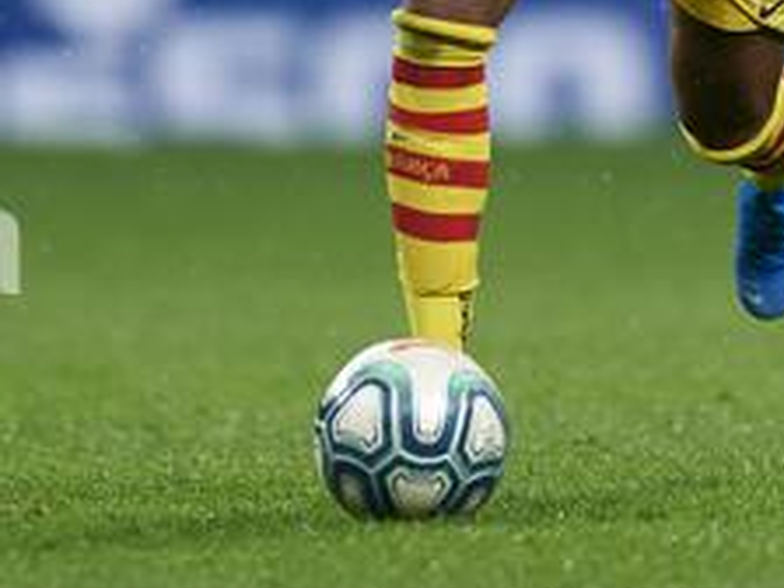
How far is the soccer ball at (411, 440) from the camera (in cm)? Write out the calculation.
Edge pixels: (313, 430), (508, 430)
True size ≈ 27.9 cm
Apparent size = 508 − 313 = 195 px
Focal length ≈ 7100 px
Depth = focal length × true size ÷ apparent size = 7100 × 27.9 ÷ 195 = 1015.8 cm
